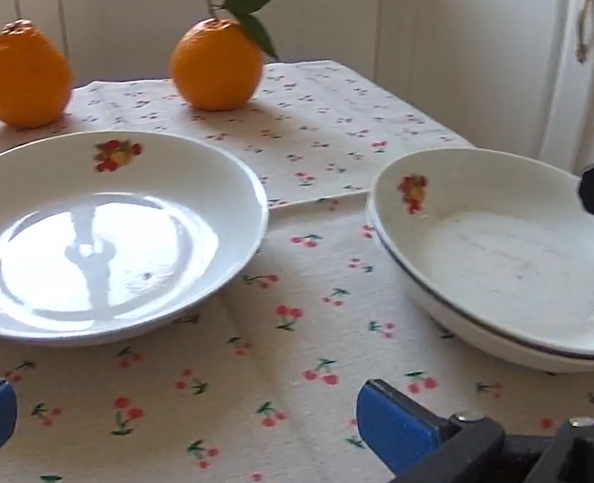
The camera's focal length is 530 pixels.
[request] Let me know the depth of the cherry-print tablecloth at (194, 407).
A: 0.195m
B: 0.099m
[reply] A: 0.195m
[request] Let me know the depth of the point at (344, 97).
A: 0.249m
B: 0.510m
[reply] B: 0.510m
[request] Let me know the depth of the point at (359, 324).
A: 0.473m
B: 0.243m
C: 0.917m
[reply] B: 0.243m
